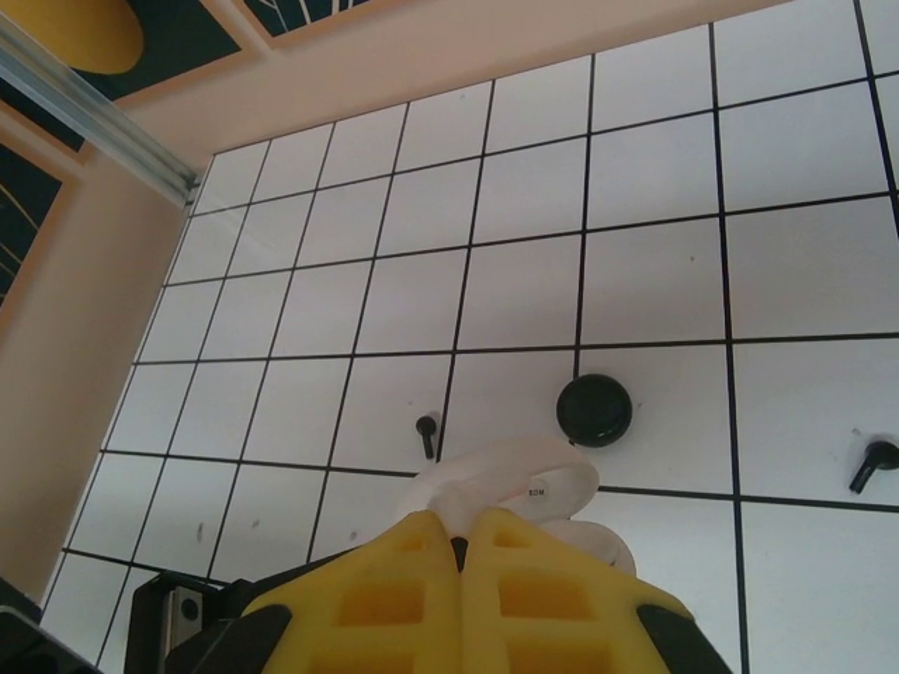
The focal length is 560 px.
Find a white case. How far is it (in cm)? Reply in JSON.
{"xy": [547, 485], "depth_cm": 12.4}
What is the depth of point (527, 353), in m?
0.42
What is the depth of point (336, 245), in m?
0.56
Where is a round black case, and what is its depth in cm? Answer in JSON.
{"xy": [601, 410], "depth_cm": 36.0}
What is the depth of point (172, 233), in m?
0.77
